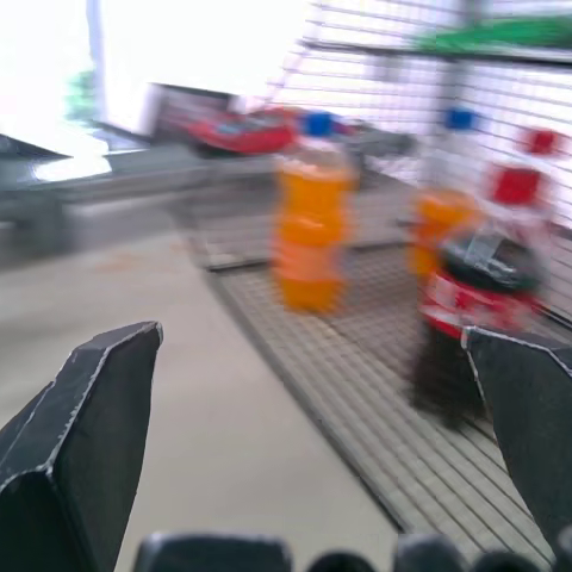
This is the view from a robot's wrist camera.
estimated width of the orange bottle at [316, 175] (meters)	0.055
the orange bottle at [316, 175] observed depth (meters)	0.348
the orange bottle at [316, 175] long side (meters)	0.156
